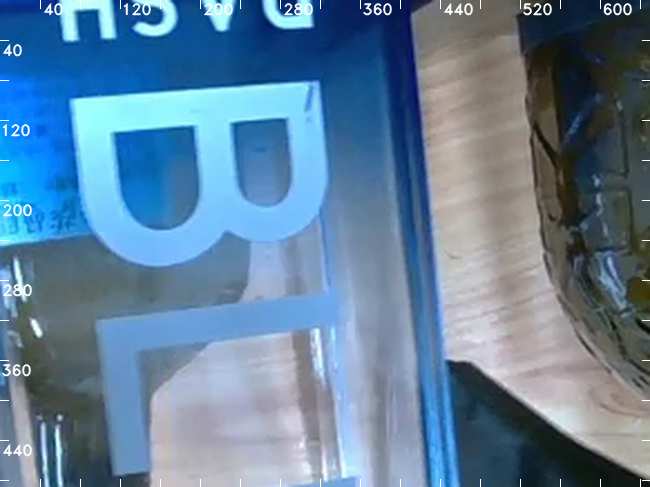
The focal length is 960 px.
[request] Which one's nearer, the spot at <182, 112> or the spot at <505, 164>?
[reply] spot at <182, 112>
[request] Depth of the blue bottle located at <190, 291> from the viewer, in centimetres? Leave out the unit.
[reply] 10.9
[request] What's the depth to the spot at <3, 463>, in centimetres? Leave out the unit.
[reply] 10.4
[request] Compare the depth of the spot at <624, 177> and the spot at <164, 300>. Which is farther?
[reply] spot at <624, 177>
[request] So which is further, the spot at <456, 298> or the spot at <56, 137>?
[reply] spot at <456, 298>
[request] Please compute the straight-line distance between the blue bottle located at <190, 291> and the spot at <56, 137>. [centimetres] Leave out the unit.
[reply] 2.3
